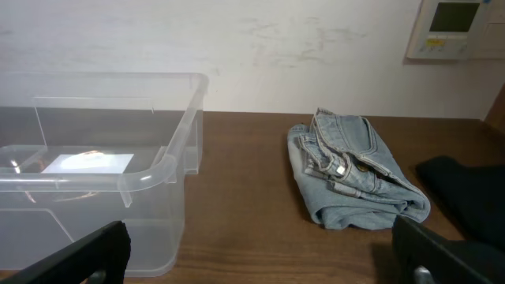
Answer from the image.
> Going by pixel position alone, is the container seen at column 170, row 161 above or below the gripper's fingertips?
above
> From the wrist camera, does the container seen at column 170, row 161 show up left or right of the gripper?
left
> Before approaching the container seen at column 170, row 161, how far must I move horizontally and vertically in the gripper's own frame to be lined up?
6.3 cm to the left, 2.6 cm down
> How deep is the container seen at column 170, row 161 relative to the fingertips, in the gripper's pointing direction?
about 10.3 cm
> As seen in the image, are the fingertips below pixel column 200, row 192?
yes
